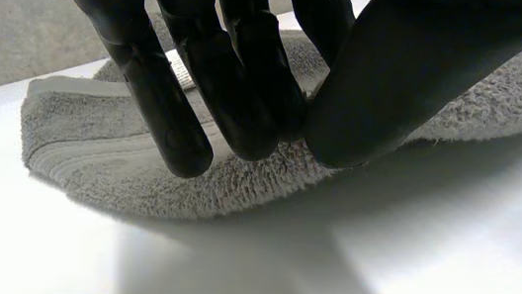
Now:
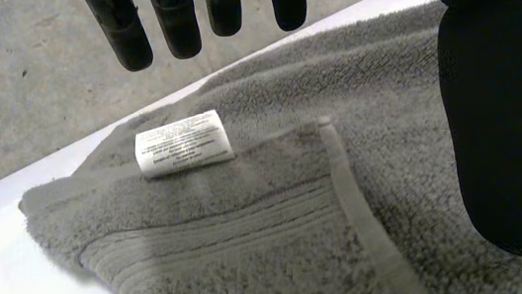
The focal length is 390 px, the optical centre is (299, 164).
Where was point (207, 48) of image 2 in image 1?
hidden
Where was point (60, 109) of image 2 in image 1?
hidden
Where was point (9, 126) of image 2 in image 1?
[72, 31]
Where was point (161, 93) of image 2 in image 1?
hidden
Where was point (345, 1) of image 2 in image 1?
out of view
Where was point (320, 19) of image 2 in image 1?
hidden
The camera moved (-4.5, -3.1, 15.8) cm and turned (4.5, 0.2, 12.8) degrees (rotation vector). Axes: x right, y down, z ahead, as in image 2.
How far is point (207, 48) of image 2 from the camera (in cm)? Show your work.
Same point in image 1: hidden, so can't triangulate
Estimated depth: about 56.3 cm
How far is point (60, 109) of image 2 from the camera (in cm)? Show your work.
Same point in image 1: hidden, so can't triangulate
Estimated depth: about 49.6 cm
